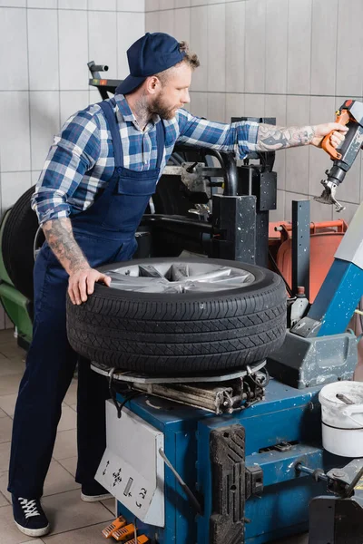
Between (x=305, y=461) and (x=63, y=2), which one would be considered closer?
(x=305, y=461)

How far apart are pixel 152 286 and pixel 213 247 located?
52cm

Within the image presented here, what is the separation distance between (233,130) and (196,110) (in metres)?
2.20

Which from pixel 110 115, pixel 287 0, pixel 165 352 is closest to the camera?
pixel 165 352

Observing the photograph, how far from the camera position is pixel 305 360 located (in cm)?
267

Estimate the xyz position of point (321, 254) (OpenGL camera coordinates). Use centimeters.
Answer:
(64, 8, -365)

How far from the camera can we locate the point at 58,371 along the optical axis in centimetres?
280

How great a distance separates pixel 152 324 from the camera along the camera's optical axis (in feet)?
7.18

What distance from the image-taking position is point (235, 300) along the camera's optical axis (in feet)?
7.28

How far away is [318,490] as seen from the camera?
2.71 metres

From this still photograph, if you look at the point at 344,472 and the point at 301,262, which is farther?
the point at 301,262

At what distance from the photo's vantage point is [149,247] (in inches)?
140

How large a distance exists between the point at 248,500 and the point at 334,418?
1.24 ft

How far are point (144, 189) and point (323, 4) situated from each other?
1.79 m

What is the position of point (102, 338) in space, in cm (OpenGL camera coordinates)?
(-23, -19, -227)

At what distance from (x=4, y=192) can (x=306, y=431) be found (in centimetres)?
307

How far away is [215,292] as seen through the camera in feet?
7.47

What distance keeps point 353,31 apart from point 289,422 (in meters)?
2.03

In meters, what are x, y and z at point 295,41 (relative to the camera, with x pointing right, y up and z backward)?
(0.59, 1.20, -4.14)

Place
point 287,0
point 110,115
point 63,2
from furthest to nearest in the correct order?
point 63,2 → point 287,0 → point 110,115

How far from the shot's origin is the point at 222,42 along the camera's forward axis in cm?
475

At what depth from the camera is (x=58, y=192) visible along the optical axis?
2.50 meters

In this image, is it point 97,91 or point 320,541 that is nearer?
point 320,541
